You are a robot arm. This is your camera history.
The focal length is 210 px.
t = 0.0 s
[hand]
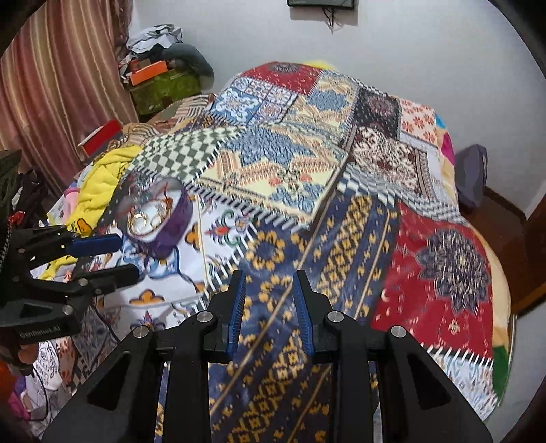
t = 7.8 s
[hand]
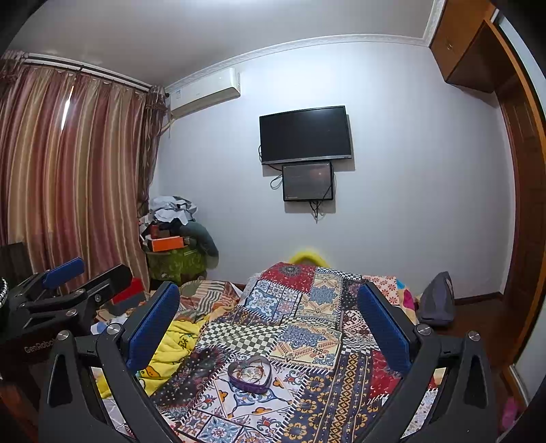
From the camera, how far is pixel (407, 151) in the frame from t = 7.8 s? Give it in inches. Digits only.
51.1

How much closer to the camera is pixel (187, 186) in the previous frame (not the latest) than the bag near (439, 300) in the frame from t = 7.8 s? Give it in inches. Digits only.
31.9

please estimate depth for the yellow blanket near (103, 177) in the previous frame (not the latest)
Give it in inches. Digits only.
16.7

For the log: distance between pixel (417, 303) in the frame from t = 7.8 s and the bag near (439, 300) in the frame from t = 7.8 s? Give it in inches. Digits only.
9.4

